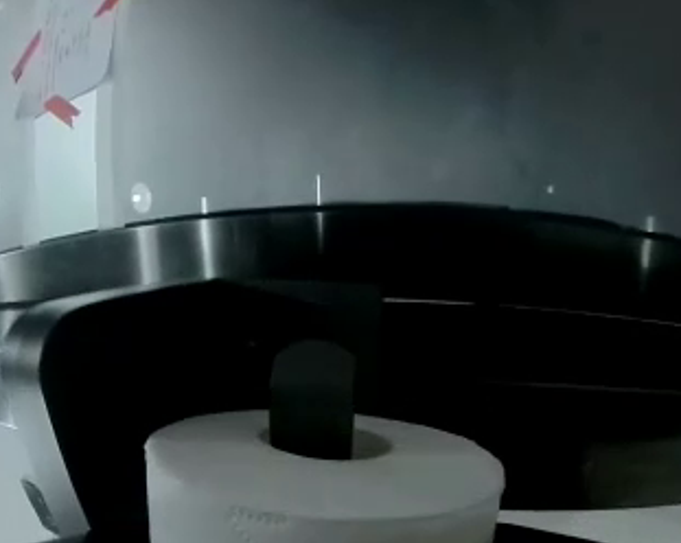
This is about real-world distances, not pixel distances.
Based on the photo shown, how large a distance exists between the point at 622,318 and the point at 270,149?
42.9 cm

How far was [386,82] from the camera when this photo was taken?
1.142 ft

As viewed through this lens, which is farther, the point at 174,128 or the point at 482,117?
the point at 174,128

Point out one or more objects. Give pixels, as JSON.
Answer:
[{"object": "holder", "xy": [316, 403]}]

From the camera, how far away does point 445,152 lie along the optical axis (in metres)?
0.34

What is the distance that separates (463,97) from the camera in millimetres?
336

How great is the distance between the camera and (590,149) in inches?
12.52

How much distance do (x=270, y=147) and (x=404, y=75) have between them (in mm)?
160

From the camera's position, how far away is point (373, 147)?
1.171 feet

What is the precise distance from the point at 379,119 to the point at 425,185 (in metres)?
0.08

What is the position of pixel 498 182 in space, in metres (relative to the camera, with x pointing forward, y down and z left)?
(0.339, -0.097, -0.162)

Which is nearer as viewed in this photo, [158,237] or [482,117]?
[482,117]

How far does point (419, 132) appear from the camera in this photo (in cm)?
34.8

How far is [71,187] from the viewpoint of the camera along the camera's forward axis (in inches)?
16.80

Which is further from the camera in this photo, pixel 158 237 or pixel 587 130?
pixel 158 237

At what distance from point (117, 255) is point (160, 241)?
0.08 meters

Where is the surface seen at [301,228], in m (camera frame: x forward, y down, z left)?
(0.369, -0.047, 0.042)

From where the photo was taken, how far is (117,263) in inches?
16.07
